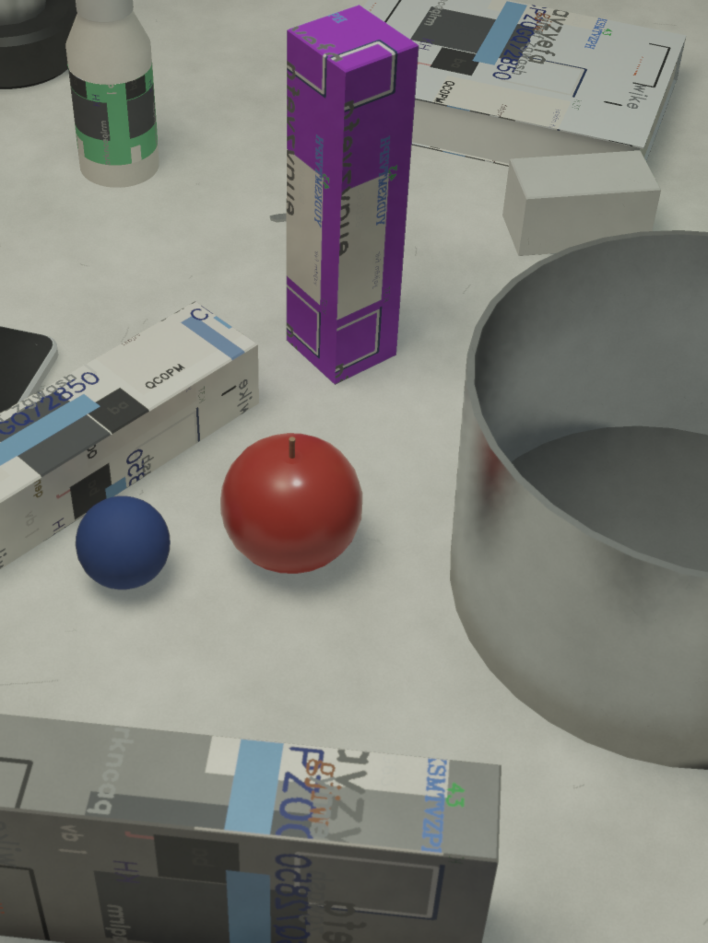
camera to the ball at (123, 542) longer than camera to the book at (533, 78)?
nope
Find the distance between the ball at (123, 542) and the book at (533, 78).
0.428m
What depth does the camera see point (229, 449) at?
0.693m
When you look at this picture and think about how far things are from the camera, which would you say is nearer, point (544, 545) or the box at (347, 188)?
point (544, 545)
